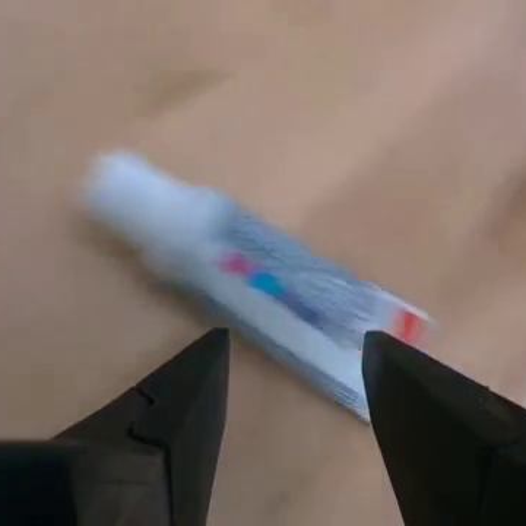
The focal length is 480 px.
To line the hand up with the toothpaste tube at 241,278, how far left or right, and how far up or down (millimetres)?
left 15 and up 16
